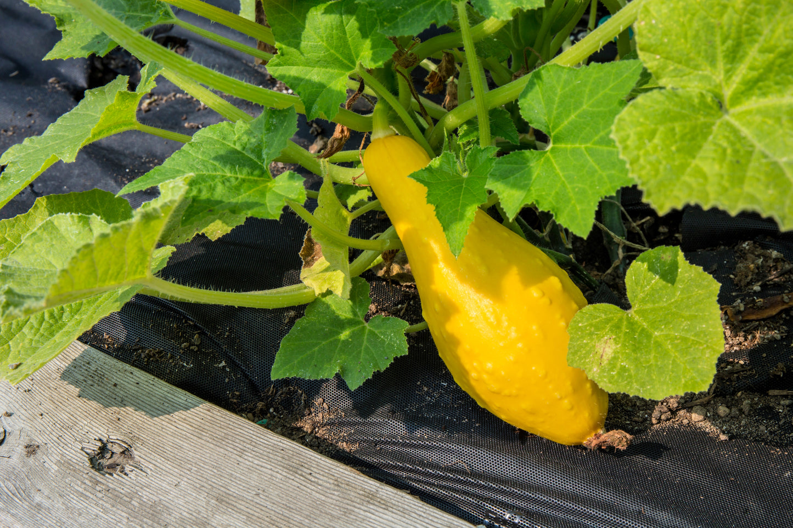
Which of these is closer to the viewer: the green plant stem at column 254, row 297 or the large lobed leaf at column 228, row 175?
=> The large lobed leaf
What's the minimum gripper opening that fits around the yellow crookneck squash (millimetres)? Say it as you would aloud.
=> Seventy-eight millimetres
How long is the yellow crookneck squash from one end to the other (millimetres)? Say it as you would aloud.
=> Two hundred two millimetres
How far is the green plant stem at column 254, row 297 from the squash stem at column 341, row 236 (millimetres)? Say it as you would aloud.
=> Sixty-three millimetres
